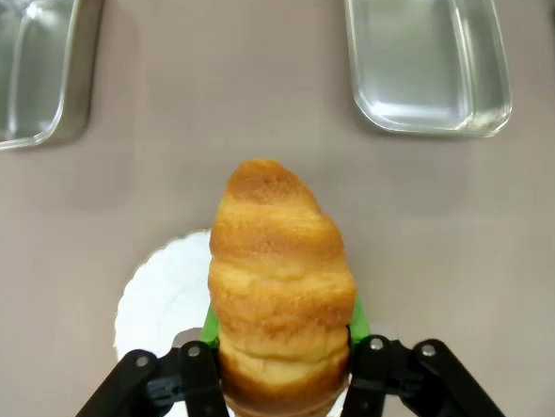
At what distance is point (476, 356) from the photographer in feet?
0.92

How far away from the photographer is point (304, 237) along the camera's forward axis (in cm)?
10.7

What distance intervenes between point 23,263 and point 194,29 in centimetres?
28.9

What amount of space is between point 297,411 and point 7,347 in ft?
1.30

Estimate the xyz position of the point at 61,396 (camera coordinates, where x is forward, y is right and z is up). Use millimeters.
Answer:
(294, -249, -218)

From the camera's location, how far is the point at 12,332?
0.29 m

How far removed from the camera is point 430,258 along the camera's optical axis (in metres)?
0.27

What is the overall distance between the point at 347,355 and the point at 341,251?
37mm

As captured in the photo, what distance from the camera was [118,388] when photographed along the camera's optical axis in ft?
0.28

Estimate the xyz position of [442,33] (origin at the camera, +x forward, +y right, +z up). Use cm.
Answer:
(25.6, 15.1, 16.0)

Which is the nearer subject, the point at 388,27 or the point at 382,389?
the point at 382,389

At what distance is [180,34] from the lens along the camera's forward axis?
0.26 meters

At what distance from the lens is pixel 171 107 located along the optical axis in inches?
10.52

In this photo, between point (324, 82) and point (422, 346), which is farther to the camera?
point (324, 82)

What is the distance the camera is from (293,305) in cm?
10.2

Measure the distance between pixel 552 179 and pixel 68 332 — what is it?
0.52 metres

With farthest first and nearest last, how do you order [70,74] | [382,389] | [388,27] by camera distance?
[388,27] → [70,74] → [382,389]

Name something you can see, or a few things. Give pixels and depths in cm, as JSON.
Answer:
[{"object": "croissant", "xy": [279, 252], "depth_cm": 10.6}]
